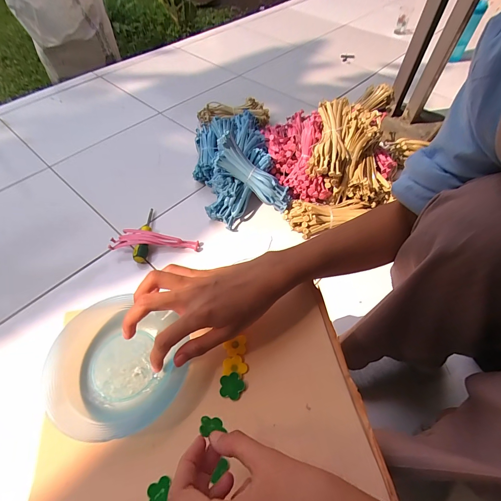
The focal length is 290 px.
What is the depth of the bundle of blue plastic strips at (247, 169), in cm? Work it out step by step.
Endpoints: (217, 142), (286, 209)
Actual size ≈ 22.8 cm
Size in the image = √((286 - 217)² + (209 - 142)²) = 96 px
Distance from the camera = focal length · actual size / size in the image = 290 · 22.8 / 96 = 68.9 cm
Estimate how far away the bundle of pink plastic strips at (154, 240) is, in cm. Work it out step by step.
Endpoints: (110, 240), (199, 242)
Actual size ≈ 20.6 cm
Size in the image = √((199 - 110)² + (242 - 240)²) = 89 px
Distance from the camera = focal length · actual size / size in the image = 290 · 20.6 / 89 = 67.1 cm
